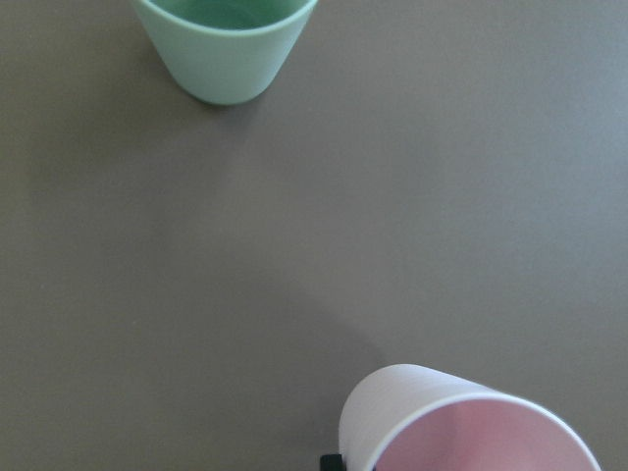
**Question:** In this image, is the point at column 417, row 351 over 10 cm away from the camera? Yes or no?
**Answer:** Yes

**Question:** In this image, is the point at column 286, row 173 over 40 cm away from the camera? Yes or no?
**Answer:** No

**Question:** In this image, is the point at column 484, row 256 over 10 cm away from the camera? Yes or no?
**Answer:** Yes

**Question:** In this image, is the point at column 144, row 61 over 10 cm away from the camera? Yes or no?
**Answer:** Yes

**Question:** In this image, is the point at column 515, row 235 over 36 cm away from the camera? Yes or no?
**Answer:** No

